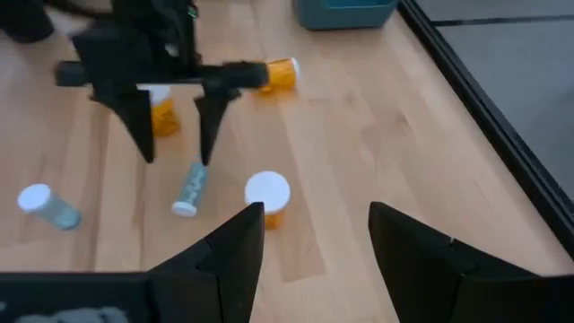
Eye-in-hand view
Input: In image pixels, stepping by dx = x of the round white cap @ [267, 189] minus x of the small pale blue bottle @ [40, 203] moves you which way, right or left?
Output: right
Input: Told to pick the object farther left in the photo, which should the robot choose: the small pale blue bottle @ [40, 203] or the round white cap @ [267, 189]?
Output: the small pale blue bottle
